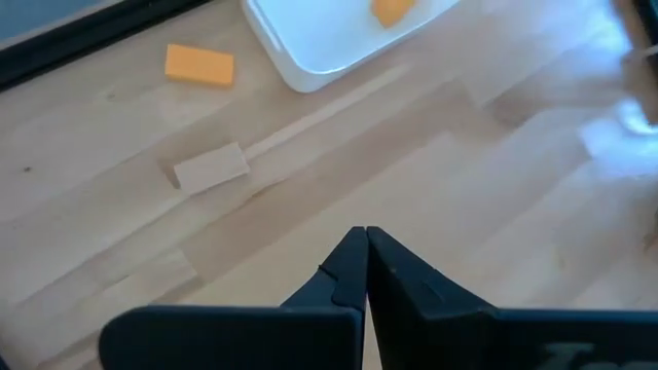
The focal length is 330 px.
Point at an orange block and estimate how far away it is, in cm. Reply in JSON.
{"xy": [195, 65], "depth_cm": 32.1}
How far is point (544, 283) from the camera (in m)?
0.426
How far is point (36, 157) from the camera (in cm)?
29.4
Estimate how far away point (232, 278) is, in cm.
33.1
